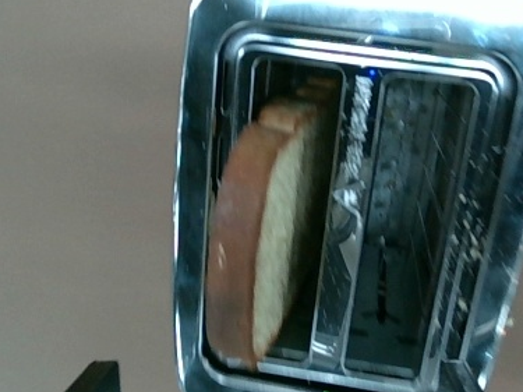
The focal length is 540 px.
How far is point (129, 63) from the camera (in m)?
0.411
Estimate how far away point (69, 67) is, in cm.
41.7
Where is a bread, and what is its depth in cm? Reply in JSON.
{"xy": [269, 218], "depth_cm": 20.1}
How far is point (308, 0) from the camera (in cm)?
20.4
